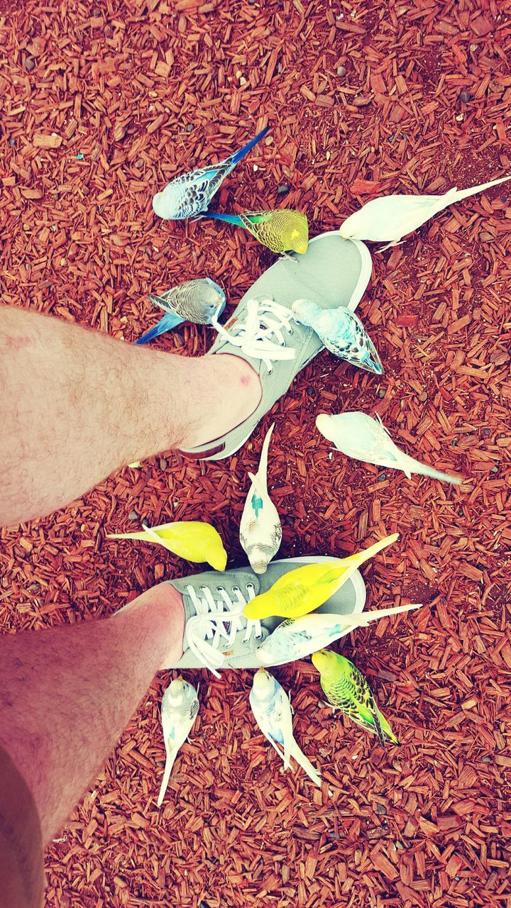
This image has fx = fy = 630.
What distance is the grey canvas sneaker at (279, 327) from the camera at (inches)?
26.7
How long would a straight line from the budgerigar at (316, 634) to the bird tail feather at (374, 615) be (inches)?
2.5
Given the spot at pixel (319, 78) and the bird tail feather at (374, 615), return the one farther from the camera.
spot at pixel (319, 78)
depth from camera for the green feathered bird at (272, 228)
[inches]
26.5
